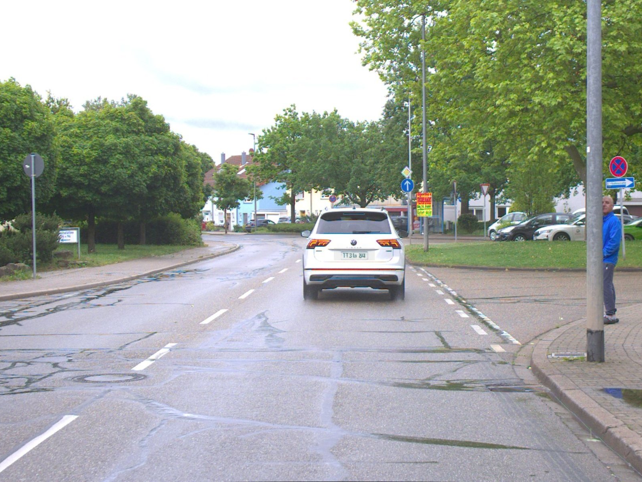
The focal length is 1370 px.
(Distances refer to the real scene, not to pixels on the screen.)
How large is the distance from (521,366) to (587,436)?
159 inches

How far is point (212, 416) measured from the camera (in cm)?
1061

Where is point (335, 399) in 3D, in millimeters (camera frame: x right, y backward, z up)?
(124, -11469, -1311)

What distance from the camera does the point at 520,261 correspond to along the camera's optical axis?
131 feet

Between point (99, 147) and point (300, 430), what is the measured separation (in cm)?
4074

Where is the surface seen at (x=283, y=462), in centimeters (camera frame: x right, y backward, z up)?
(-23, -849, -135)

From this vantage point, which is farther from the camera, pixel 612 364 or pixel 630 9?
pixel 630 9

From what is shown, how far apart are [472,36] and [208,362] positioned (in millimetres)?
33565

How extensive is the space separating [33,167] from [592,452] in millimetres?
35098

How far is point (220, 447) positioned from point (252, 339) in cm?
777

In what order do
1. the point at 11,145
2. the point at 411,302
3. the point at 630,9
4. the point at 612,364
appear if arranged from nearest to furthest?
1. the point at 612,364
2. the point at 411,302
3. the point at 630,9
4. the point at 11,145

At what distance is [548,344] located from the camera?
1559 cm

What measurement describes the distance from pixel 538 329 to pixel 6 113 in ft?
90.8

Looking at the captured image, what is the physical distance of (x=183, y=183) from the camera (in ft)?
172

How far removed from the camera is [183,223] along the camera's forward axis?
68456mm

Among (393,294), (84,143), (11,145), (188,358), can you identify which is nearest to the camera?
(188,358)

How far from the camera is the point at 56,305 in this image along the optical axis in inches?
958

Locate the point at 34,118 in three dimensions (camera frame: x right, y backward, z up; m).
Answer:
(-8.93, -42.97, 3.80)

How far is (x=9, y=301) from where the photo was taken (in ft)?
85.2

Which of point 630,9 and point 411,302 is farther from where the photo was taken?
point 630,9

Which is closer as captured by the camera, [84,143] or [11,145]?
[11,145]

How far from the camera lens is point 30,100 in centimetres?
4277

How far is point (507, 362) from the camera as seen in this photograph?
46.5 feet
